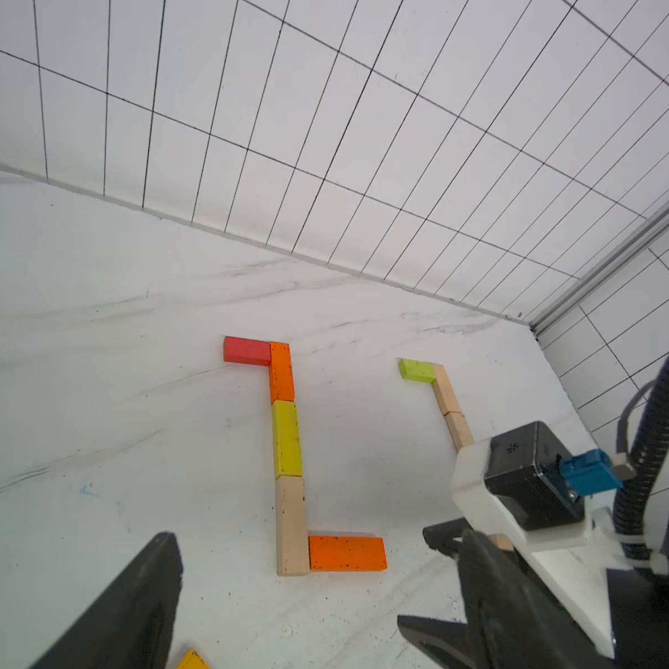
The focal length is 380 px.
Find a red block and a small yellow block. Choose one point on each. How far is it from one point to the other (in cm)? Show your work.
Red block: pixel (245, 352), depth ≈ 48.4 cm
Small yellow block: pixel (286, 419), depth ≈ 45.1 cm
Difference across the image ≈ 9.3 cm
Depth difference = 48.4 - 45.1 = 3.3 cm
Distance = √(difference across the image² + depth difference²) = √(9.3² + 3.3²) = 9.9 cm
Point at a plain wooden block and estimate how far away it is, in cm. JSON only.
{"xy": [294, 549], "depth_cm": 37.0}
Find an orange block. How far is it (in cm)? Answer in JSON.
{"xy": [338, 553], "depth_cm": 38.7}
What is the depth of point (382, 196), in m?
0.64
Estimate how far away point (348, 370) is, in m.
0.56
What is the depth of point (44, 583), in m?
0.29
